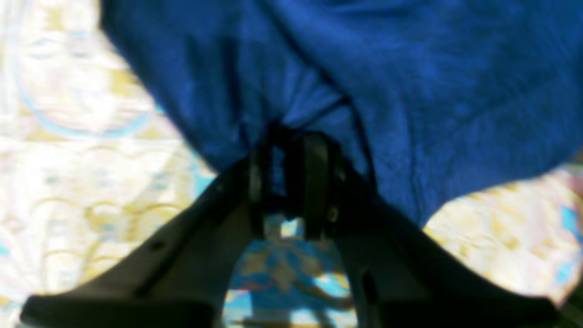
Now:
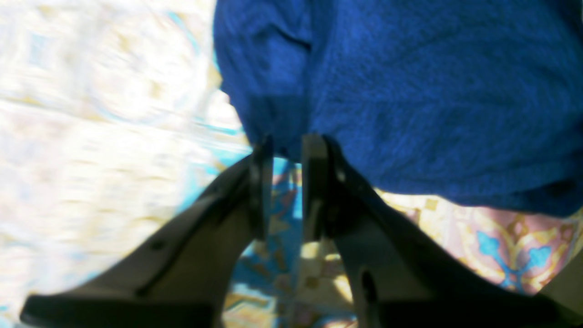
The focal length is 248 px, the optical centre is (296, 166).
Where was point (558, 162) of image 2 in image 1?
out of view
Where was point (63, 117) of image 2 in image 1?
[1, 142]
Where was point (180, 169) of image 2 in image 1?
[180, 187]
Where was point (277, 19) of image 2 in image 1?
out of view
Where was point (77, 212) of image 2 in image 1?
[61, 263]
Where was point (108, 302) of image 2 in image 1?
on the gripper
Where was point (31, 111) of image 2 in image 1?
out of view
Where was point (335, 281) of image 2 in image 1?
hidden
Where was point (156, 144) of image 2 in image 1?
[140, 159]
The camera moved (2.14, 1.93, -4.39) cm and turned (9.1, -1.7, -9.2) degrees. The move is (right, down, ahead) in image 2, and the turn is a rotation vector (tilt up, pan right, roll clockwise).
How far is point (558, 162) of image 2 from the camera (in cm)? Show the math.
Same point in image 1: out of view, so can't triangulate
Estimated depth ~ 13.5 cm
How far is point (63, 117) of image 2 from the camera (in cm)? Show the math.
Same point in image 1: (1, 142)
Lens distortion: too large to triangulate
Estimated depth ~ 17.1 cm
